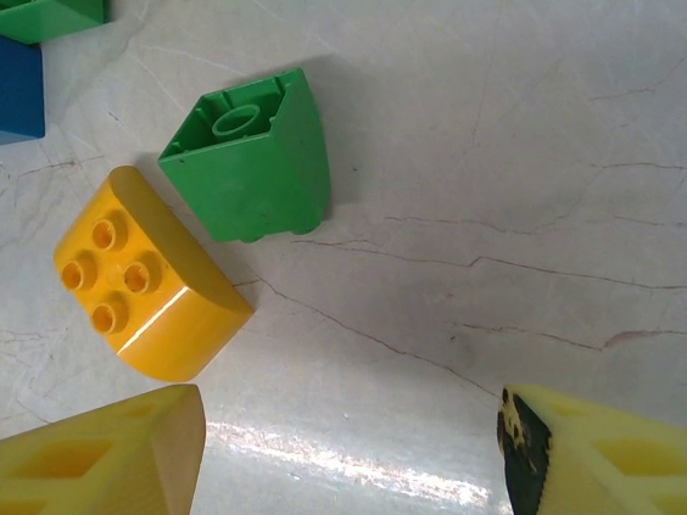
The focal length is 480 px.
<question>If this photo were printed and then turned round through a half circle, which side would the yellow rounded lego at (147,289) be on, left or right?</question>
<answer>right</answer>
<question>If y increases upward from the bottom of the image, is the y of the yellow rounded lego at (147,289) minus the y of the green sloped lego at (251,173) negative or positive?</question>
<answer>negative</answer>
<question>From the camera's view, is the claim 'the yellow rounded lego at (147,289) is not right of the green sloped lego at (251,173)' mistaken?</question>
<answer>no</answer>
